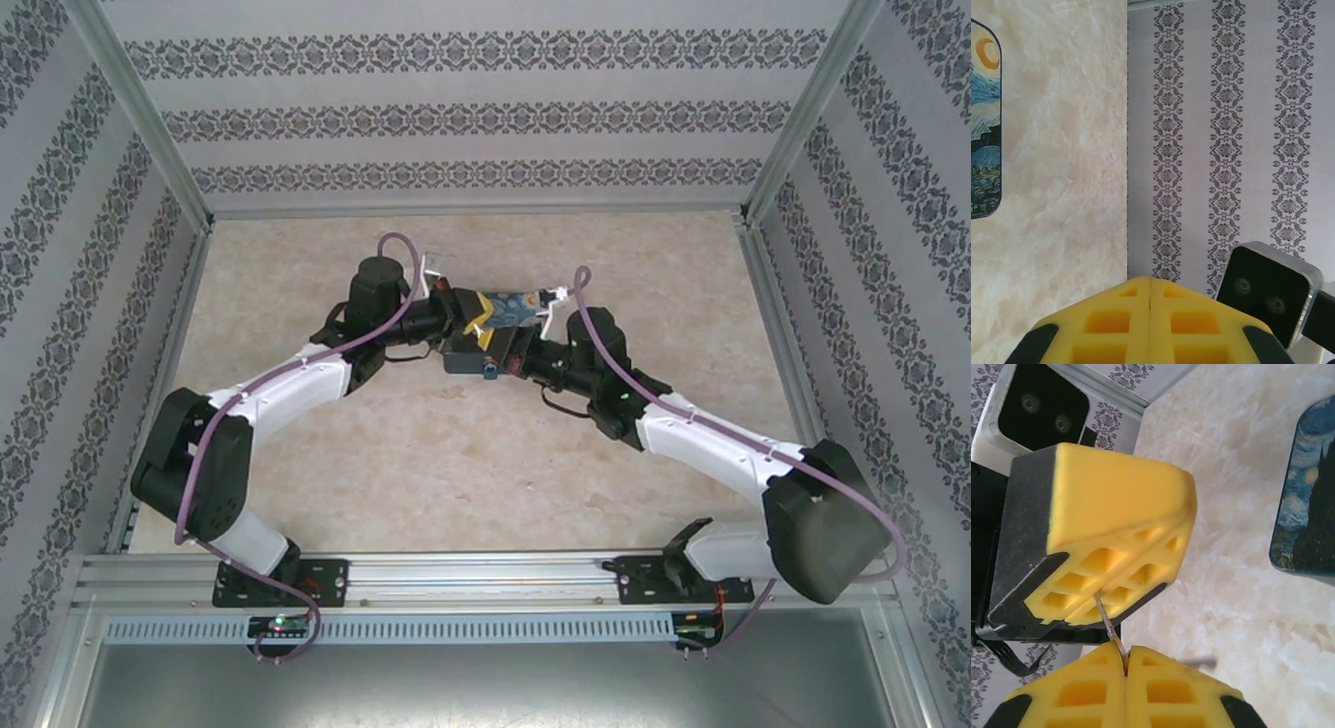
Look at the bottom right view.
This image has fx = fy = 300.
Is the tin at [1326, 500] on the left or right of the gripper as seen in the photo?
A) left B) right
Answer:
B
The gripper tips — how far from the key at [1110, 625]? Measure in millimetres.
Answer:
12 mm
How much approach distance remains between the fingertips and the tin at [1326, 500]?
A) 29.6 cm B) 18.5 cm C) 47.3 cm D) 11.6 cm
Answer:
D
